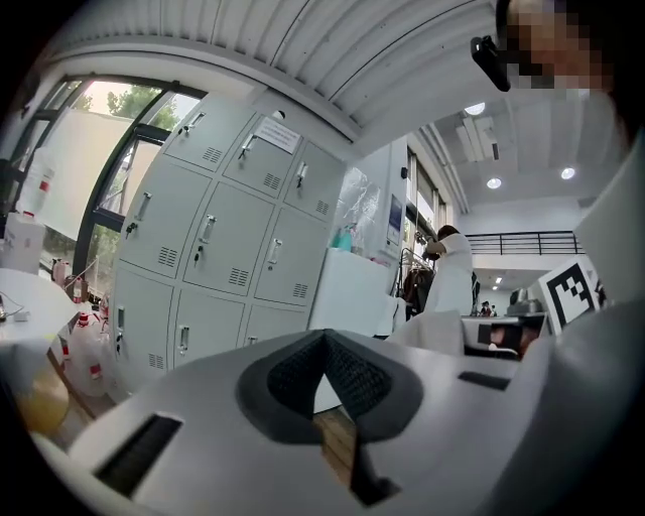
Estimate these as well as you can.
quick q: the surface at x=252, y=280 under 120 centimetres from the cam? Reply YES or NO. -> YES
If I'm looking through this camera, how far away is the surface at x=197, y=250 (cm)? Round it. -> 47 centimetres
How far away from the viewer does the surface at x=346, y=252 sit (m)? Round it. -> 0.81 metres
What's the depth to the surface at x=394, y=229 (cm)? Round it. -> 203 centimetres
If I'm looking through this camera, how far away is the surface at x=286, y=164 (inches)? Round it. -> 27 inches
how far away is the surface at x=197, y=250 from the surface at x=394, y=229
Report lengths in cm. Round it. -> 218 centimetres
